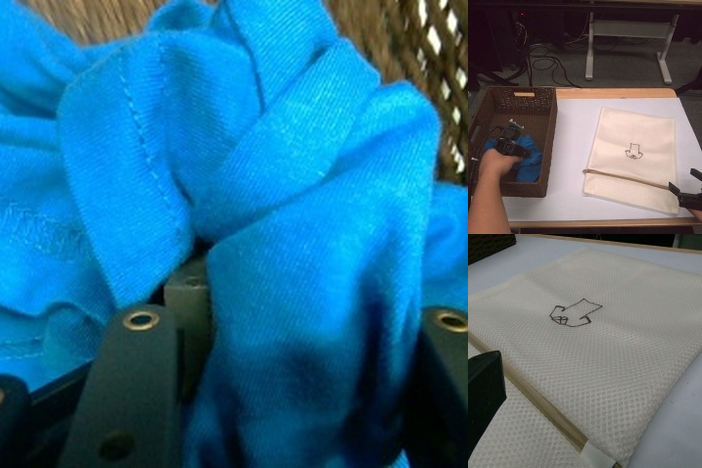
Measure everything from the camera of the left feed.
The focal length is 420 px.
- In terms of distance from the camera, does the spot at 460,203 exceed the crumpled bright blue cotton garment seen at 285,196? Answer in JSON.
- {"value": true}
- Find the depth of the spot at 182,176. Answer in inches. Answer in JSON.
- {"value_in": 3.2}
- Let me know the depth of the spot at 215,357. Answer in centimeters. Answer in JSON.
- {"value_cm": 7.6}
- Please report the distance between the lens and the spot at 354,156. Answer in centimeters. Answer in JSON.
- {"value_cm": 7.5}
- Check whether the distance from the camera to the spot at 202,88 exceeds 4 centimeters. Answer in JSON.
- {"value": true}
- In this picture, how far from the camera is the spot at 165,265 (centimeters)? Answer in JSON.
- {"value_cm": 8.5}
